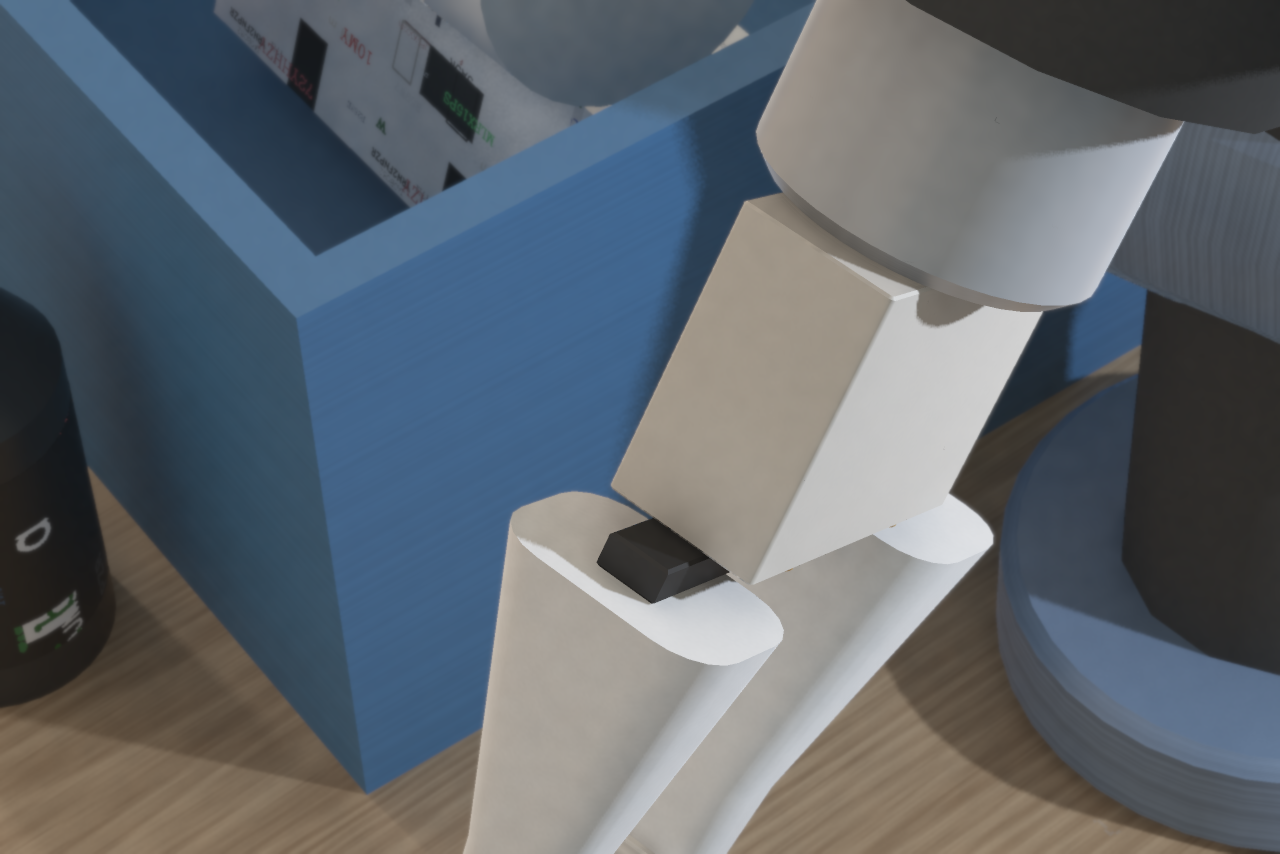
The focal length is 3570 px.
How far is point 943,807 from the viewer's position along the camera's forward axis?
88.4cm

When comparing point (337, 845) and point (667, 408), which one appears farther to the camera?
point (337, 845)

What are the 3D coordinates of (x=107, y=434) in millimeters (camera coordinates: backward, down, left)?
(-939, 2, 140)

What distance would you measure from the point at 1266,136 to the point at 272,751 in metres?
0.31

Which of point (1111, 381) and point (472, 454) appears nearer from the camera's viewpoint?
point (472, 454)

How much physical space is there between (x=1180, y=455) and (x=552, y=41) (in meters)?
0.18

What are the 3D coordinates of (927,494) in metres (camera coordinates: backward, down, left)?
(-0.558, 0.011, -0.045)

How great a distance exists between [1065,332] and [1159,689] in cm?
13.3

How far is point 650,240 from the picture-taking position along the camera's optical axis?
0.83 meters

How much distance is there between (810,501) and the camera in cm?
51.4

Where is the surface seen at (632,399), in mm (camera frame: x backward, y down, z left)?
(-859, -7, 2)

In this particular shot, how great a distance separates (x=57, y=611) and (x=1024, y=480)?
24.7cm

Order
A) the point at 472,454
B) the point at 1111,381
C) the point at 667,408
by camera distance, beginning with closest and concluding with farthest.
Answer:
the point at 667,408, the point at 472,454, the point at 1111,381

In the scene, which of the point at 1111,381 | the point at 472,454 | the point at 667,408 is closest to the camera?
the point at 667,408

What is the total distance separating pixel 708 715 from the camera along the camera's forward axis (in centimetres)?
51.7

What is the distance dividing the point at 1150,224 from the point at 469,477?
0.18 m

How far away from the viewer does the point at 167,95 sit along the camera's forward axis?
106.8cm

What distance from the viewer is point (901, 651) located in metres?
0.92

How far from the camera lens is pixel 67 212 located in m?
0.88

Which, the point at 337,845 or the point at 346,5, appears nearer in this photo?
the point at 337,845

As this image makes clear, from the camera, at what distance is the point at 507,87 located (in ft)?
3.12

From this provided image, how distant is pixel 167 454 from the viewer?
0.90 m

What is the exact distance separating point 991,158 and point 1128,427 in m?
0.44
